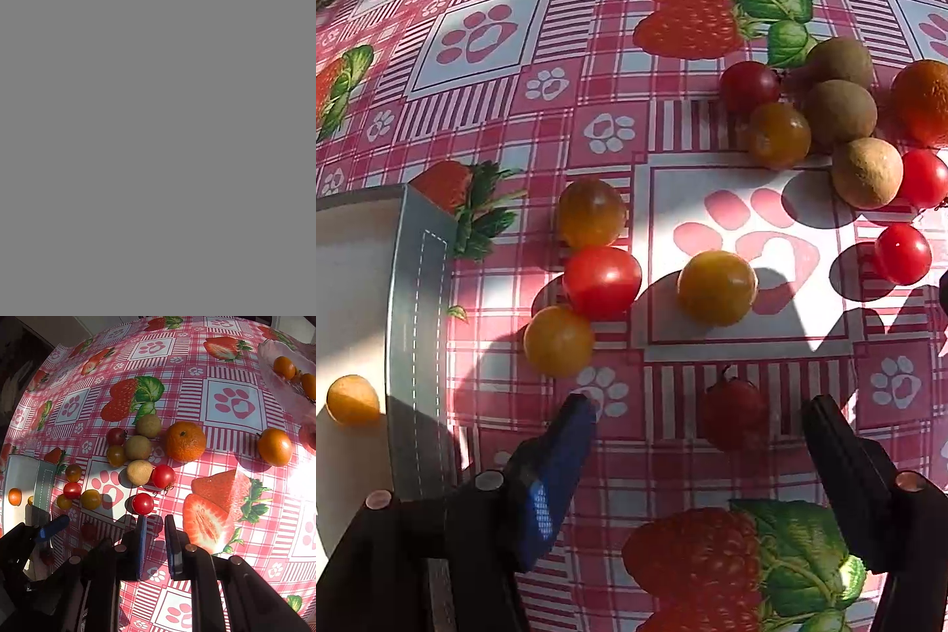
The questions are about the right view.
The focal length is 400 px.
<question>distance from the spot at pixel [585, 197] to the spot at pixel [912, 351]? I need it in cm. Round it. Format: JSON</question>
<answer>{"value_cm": 12}</answer>
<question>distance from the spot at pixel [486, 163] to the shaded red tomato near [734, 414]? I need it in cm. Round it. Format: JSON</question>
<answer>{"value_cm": 13}</answer>
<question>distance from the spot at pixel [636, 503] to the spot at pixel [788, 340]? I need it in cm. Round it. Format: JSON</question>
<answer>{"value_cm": 7}</answer>
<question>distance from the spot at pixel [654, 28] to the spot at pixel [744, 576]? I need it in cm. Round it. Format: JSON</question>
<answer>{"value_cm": 22}</answer>
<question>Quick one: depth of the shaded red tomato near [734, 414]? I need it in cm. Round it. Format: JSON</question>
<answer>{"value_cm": 11}</answer>
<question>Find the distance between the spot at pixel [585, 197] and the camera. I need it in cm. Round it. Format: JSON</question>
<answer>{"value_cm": 12}</answer>
